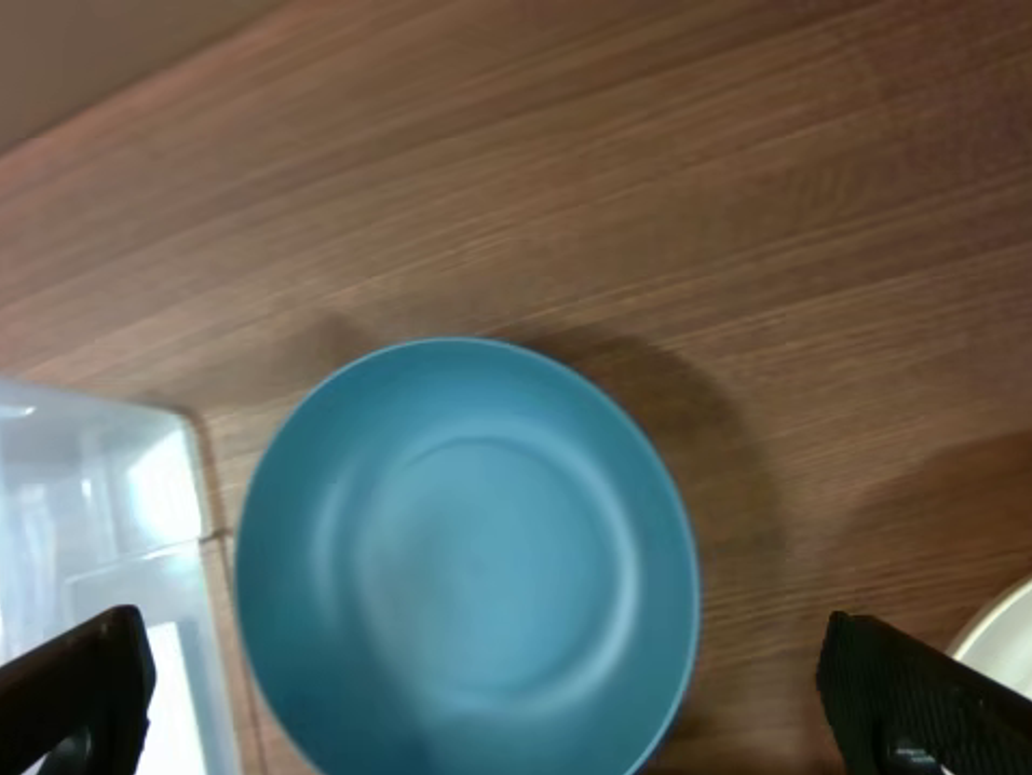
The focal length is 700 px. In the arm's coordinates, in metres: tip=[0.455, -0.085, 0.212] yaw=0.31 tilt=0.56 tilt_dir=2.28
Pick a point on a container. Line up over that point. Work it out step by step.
Container: at (14, 508)
Going straight down, the gripper lands at: (624, 510)
Offset right in the image: about -0.220 m
Offset up in the image: about 0.003 m
Image right, in the arm's axes = (cos(yaw), sin(yaw)) = (cos(0.31), sin(0.31)) = (0.952, 0.305)
Image up, in the arm's axes = (-sin(yaw), cos(yaw)) = (-0.305, 0.952)
Move = offset right * image right + offset up * image up = -0.220 * (0.952, 0.305) + 0.003 * (-0.305, 0.952) = (-0.210, -0.064) m
Target = tip + move = (0.455, -0.085) + (-0.210, -0.064) = (0.245, -0.149) m
Distance to move = sqrt((-0.210)^2 + (-0.064)^2) = 0.220 m
Lined up already (within 0.02 m)? 0.220 >= 0.02, so no
